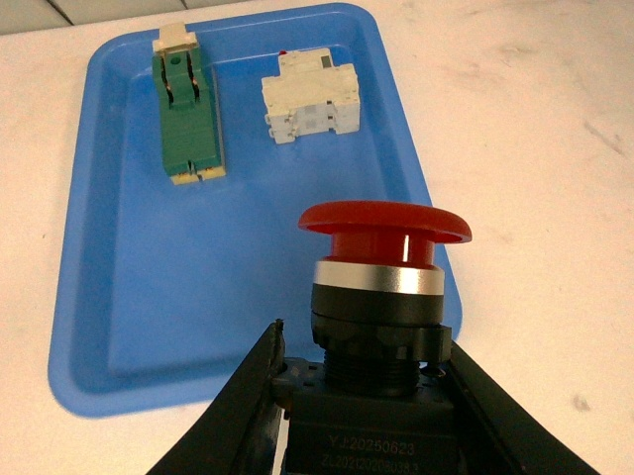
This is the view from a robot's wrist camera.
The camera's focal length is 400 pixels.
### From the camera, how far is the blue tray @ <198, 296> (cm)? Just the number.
28.6

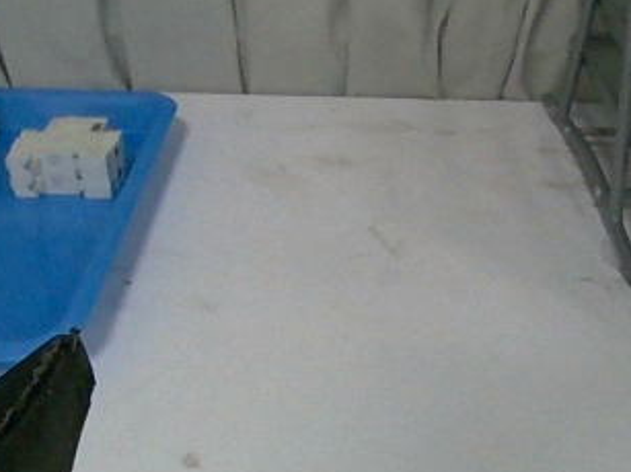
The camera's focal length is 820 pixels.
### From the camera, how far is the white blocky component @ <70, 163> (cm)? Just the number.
59.0

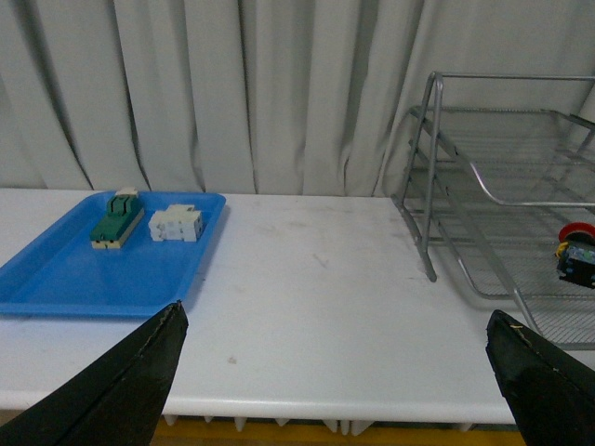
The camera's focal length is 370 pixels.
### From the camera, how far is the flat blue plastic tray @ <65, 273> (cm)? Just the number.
53.4

